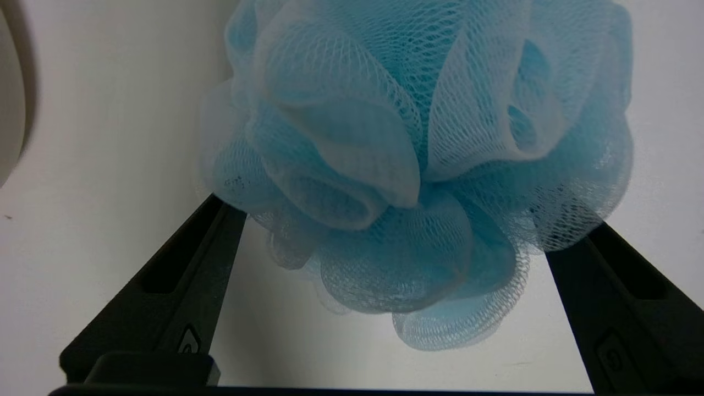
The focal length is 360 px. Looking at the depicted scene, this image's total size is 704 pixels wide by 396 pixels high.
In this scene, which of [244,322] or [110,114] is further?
[244,322]

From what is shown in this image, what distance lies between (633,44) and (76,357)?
0.226 metres

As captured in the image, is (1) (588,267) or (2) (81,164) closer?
(1) (588,267)

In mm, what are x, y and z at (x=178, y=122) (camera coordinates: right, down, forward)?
(-91, -41, 183)

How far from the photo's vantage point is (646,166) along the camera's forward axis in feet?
0.616

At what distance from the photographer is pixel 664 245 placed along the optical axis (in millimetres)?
208

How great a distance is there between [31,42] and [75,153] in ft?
0.180

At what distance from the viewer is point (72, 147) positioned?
0.191 m

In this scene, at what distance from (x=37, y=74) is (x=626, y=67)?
275 millimetres

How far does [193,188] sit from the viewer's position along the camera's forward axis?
0.199 m

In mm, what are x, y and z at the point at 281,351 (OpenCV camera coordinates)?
(-51, 104, 250)

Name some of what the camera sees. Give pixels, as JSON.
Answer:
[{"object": "pouf", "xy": [418, 154]}]

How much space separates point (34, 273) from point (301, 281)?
17.1cm

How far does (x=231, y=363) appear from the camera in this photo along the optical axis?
0.257 meters

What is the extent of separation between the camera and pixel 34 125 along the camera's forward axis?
0.186 m

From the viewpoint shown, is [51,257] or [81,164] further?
[51,257]

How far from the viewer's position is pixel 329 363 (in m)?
0.255

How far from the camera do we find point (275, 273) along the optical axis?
8.74 inches
